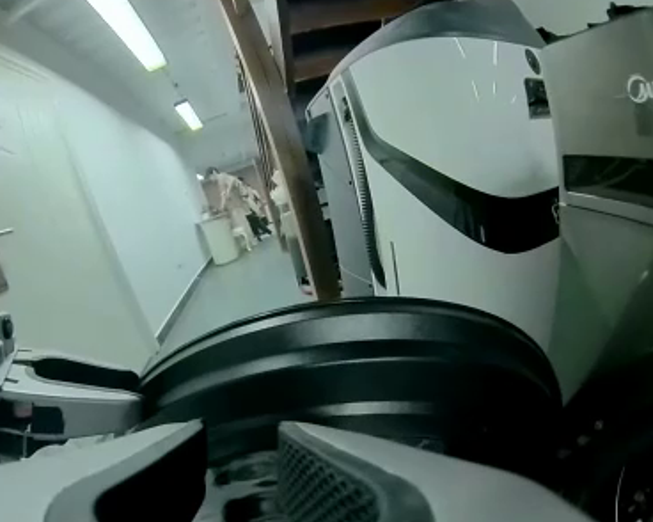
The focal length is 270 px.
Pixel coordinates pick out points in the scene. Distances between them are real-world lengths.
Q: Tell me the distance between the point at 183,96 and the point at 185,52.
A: The straight-line distance between the point at 183,96 and the point at 185,52 is 1.04 meters.
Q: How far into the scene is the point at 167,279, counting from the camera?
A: From the look of it, the point at 167,279 is 2.42 meters from the camera.
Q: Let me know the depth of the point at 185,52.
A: The point at 185,52 sits 2.44 meters from the camera.
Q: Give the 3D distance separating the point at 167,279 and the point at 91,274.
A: Measured point to point, the point at 167,279 and the point at 91,274 are 1.26 meters apart.
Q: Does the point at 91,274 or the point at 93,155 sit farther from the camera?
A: From the camera's viewpoint, the farther of the point at 91,274 and the point at 93,155 is the point at 93,155.
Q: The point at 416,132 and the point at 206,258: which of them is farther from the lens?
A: Checking the point at 416,132 against the point at 206,258, the farther from the camera turns out to be the point at 206,258.
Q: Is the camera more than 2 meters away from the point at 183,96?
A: yes
